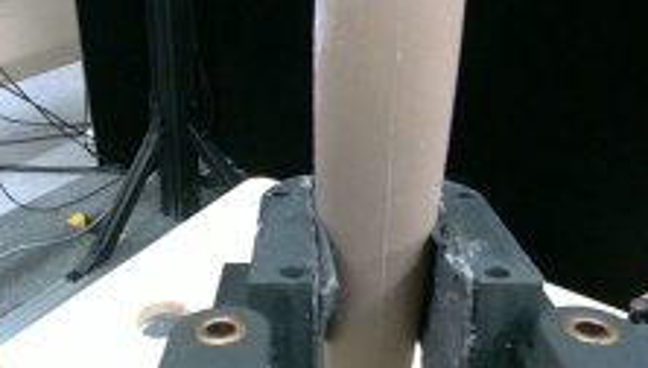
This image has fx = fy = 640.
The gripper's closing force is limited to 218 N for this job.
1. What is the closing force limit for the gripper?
The closing force limit is 218 N.
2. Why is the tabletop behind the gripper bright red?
The tabletop isn't red; it is white or cream-coloured.
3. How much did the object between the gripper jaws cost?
Can't tell from the photo.
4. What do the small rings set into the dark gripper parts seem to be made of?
They seem to be made of a brass-coloured metal.
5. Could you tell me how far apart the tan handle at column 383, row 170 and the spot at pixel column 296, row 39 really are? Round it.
4 ft
